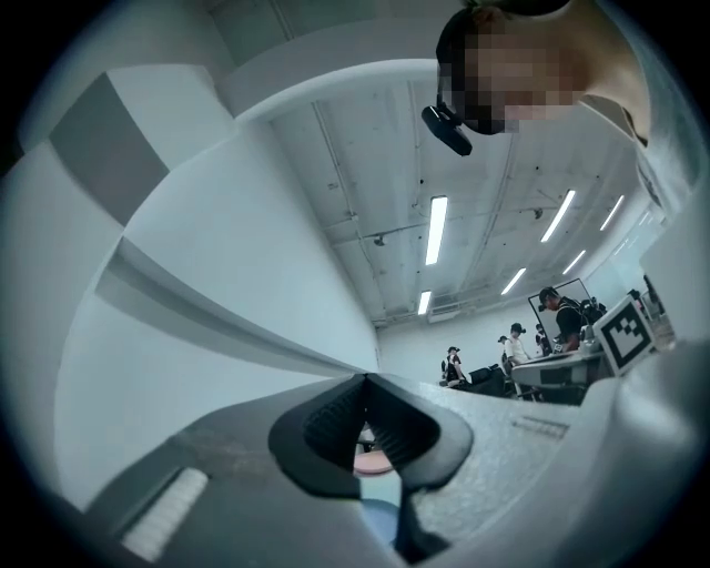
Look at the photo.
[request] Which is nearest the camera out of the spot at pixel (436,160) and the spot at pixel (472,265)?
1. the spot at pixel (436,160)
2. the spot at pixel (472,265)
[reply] 1
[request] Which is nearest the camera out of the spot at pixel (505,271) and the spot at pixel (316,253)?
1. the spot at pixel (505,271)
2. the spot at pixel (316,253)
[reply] 2
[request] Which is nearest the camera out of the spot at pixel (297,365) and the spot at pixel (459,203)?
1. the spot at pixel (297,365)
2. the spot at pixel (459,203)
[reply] 1
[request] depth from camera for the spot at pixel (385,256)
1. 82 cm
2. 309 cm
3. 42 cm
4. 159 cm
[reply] 2
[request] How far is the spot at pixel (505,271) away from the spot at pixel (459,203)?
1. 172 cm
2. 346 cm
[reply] 2
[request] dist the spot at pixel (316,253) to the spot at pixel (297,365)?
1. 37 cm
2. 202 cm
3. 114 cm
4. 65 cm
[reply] 3
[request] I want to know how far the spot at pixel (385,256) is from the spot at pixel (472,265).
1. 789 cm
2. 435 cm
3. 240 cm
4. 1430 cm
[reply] 3
